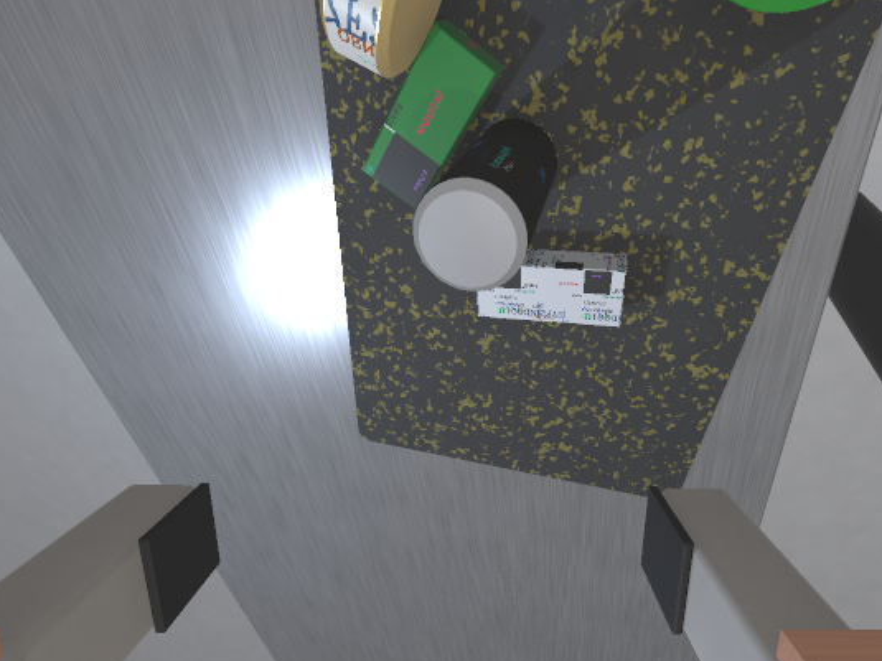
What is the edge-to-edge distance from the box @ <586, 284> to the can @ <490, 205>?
0.032 m
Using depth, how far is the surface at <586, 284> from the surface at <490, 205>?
0.141 m
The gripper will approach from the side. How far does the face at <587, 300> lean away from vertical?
90 degrees
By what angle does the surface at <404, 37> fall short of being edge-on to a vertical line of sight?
0 degrees
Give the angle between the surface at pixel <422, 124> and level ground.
0 degrees
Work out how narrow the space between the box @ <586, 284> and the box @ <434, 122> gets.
0.051 m
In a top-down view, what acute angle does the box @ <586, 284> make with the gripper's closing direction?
3 degrees
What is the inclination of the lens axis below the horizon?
55 degrees
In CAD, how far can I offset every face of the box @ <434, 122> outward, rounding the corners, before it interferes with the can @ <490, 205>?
0.009 m
